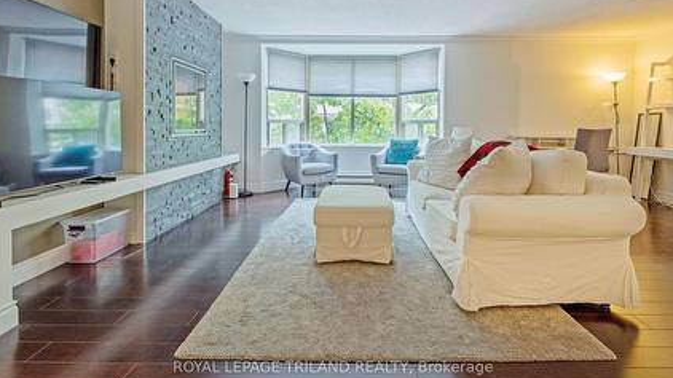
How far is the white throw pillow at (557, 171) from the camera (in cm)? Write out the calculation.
Opposite edges: (531, 170), (587, 170)
True span ≈ 32.3 cm
Apparent span = 587 − 531 = 56 px
Focal length ≈ 410 px
Depth = focal length × true span / apparent span = 410 × 32.3 / 56 = 236.5 cm
